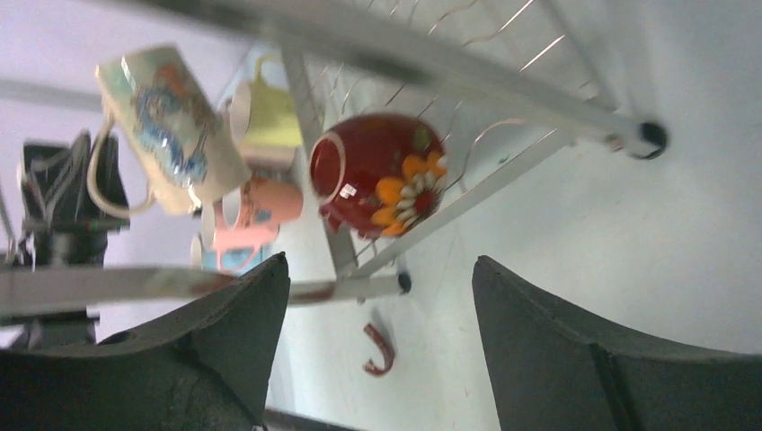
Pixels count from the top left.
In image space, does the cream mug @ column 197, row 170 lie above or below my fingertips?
Above.
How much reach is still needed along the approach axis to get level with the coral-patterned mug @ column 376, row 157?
About 13cm.
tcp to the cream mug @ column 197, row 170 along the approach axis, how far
About 18cm.
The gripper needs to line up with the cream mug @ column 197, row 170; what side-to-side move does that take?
Left: 17cm.
